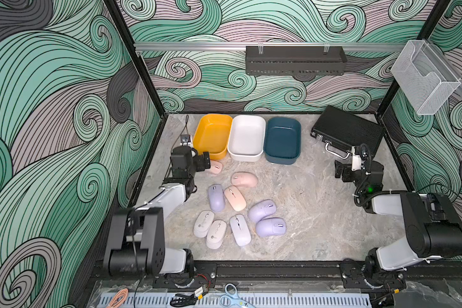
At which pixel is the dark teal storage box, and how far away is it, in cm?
(282, 135), 112.9 cm
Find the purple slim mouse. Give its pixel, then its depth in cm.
(216, 192), 90.4 cm
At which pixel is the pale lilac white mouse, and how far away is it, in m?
(240, 227), 0.826 m
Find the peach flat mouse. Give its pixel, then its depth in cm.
(233, 196), 90.6 cm
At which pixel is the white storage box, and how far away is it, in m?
(246, 143), 1.107 m
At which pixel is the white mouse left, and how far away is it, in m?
(204, 218), 0.849 m
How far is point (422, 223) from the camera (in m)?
0.461
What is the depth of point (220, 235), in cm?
81.7
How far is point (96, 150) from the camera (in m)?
0.791
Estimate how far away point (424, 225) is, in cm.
46.4
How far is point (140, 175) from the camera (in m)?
1.052
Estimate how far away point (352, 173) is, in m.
0.847
